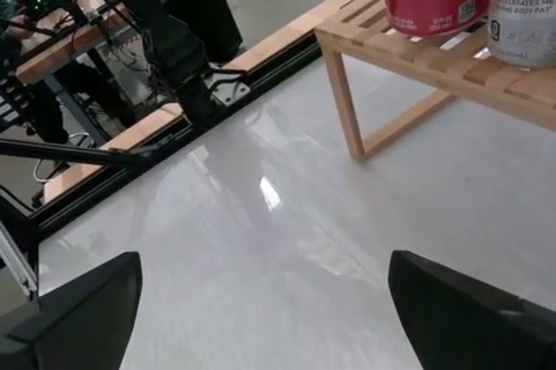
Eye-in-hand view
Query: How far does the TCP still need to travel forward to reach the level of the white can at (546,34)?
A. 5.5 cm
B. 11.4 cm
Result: B
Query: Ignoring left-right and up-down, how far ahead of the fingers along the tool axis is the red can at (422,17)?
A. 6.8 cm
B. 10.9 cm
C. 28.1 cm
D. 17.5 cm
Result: D
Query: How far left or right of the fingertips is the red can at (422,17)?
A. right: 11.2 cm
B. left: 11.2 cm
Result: A
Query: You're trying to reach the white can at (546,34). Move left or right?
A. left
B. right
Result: B
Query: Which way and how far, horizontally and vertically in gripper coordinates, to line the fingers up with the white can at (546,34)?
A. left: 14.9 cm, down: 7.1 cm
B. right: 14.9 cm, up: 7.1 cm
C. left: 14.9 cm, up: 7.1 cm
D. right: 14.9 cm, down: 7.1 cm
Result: B
